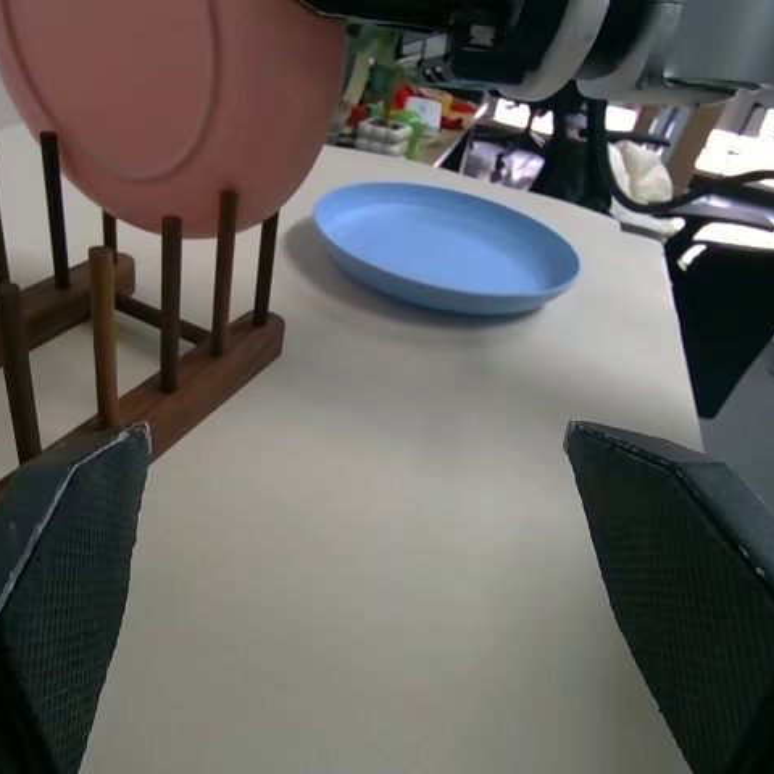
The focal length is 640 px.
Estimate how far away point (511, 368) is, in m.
0.369
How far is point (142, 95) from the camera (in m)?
0.261
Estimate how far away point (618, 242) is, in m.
0.571
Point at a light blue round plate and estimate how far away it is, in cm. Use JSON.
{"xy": [449, 244], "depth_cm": 50.2}
